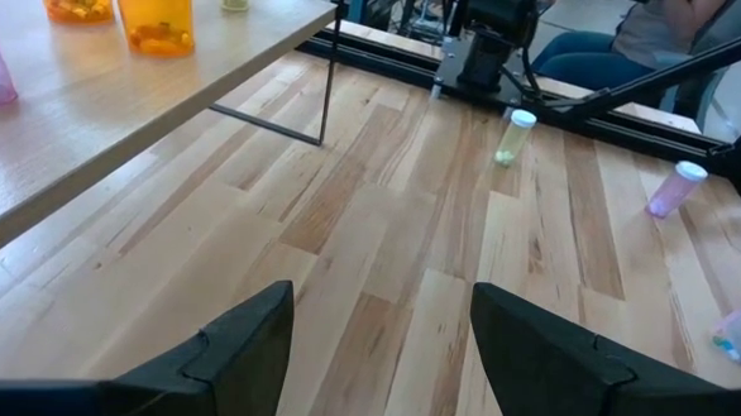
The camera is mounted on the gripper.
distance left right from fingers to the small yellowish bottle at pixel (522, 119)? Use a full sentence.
Laterally, the small yellowish bottle at pixel (522, 119) lies away from the gripper tips by 0.179 m right.
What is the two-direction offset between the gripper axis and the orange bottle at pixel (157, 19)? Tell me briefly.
Move the gripper 0.125 m left and 0.091 m up.
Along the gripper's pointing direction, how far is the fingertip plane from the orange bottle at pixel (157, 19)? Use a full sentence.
Along the gripper's pointing direction, the orange bottle at pixel (157, 19) lies ahead of the fingertips by 0.168 m.
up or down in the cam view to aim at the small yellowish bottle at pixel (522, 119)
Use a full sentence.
For the fingers to point right at the small yellowish bottle at pixel (522, 119), the wrist-cam view says move up.
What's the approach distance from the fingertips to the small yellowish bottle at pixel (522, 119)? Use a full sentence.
The fingertips would draw even with the small yellowish bottle at pixel (522, 119) after a forward move of 0.378 m.
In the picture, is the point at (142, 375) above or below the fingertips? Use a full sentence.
In the picture, the point at (142, 375) is below the fingertips.
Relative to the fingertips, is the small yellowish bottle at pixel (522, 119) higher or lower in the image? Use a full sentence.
The small yellowish bottle at pixel (522, 119) is higher in the image.
